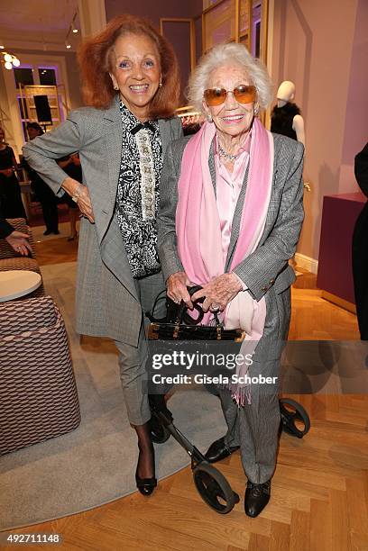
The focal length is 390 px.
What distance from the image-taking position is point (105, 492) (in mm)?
1868

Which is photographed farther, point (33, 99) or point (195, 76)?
point (33, 99)

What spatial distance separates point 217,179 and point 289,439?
1.53m

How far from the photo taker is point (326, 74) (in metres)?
3.94

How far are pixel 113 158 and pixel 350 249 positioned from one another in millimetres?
2635

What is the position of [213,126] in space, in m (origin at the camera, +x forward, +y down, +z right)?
(1.46, -0.56, 0.11)

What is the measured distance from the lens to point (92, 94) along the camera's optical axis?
158cm

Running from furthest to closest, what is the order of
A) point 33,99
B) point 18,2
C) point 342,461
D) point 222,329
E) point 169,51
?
point 33,99 > point 18,2 > point 342,461 > point 169,51 > point 222,329

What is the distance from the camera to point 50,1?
7.86 m

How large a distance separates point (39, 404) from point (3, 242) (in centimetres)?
202

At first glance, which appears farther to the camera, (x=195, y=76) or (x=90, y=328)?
(x=90, y=328)

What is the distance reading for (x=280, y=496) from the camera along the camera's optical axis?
1.81m

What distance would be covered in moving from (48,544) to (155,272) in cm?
124

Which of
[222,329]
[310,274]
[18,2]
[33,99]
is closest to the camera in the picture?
[222,329]

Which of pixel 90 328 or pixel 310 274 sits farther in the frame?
pixel 310 274

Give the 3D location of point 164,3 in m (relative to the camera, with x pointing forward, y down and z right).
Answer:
(5.61, -3.94, -0.28)

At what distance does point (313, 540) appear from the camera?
5.24 feet

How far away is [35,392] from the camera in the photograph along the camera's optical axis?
6.83 ft

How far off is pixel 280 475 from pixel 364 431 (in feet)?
2.00

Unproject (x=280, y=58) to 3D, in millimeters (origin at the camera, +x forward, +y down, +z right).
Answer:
(4496, -2510, 1122)

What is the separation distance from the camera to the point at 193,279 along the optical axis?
152 centimetres

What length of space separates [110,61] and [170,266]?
2.76ft

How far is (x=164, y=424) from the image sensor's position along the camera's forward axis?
190 cm
